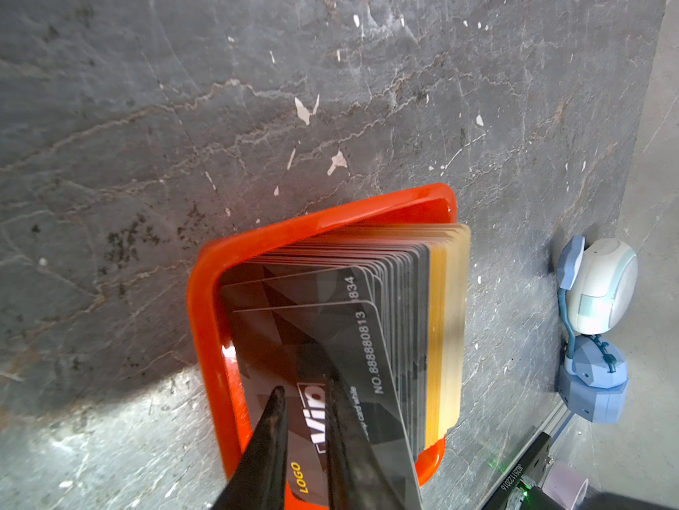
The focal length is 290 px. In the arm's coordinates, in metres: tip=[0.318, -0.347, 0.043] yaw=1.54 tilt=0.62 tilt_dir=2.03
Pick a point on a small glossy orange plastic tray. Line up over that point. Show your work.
Small glossy orange plastic tray: pixel (425, 204)
Where the gripper would land: (301, 401)
Error right in the image ≈ 0.049 m
Error up in the image ≈ 0.061 m
Image right, in the arm's axes = (cos(yaw), sin(yaw)) = (cos(1.54), sin(1.54)) = (0.031, 1.000)
Image up, in the arm's axes = (-sin(yaw), cos(yaw)) = (-1.000, 0.031)
Move = error right × image right + error up × image up = 0.049 × (0.031, 1.000) + 0.061 × (-1.000, 0.031) = (-0.059, 0.051) m
New position = tip + move = (0.318, -0.347) + (-0.059, 0.051) = (0.259, -0.296) m
Length of the move = √((-0.059)² + 0.051²) = 0.078 m
Lined up before the move (within 0.02 m)? 0.078 ≥ 0.02, so no
